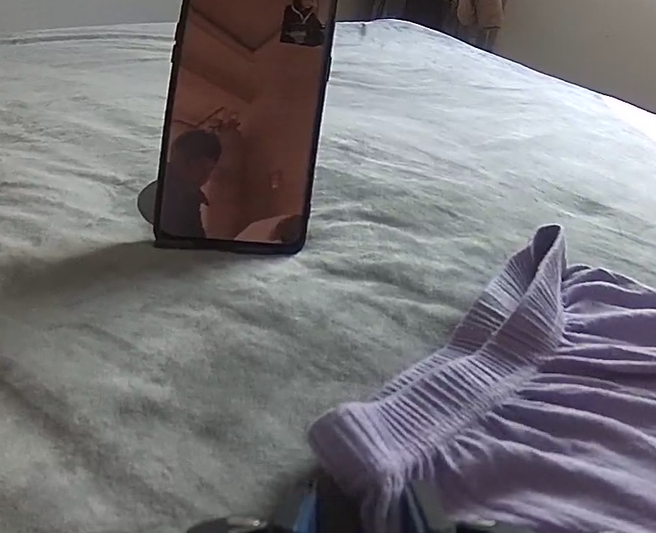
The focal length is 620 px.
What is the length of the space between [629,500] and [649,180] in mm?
562

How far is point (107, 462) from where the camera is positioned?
0.157m

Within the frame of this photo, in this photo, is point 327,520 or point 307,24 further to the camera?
point 307,24

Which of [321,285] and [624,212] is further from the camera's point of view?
[624,212]

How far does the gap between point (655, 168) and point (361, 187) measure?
517 mm

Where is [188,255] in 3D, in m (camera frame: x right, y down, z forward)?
(-0.065, -0.006, 0.286)

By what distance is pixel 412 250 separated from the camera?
0.319 metres

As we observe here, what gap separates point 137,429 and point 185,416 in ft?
0.054

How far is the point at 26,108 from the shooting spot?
48.2cm

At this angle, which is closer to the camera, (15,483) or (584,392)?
(15,483)

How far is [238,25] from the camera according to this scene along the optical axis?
0.283 m

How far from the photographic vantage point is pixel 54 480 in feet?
0.480

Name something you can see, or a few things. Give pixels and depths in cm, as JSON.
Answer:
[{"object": "grey bed", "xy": [35, 386], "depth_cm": 17.8}, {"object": "phone", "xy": [250, 97], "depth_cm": 29.1}]

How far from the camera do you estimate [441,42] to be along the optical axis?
1.529m

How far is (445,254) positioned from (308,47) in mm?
127

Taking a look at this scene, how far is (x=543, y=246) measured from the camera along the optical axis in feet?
0.987

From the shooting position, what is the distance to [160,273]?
0.264 m

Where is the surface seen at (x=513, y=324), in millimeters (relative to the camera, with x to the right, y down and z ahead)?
(73, 22, 237)
